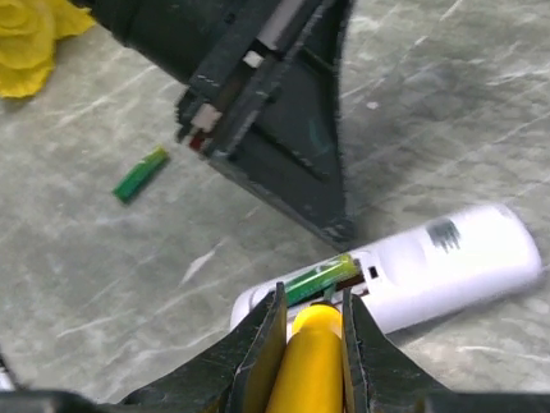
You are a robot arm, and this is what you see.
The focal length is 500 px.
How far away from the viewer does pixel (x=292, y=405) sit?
Estimated at 102 millimeters.

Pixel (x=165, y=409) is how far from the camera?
Somewhere near 68 millimeters.

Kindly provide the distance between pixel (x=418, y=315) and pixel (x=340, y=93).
About 158 millimeters.

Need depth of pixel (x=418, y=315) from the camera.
Approximately 213 millimeters.

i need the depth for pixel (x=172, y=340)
The camera is 267 millimeters from pixel (x=172, y=340).

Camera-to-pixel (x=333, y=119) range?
I'd estimate 226 millimeters.

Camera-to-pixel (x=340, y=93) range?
About 316 millimeters.

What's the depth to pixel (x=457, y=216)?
Pixel (x=457, y=216) sits about 224 millimeters away.

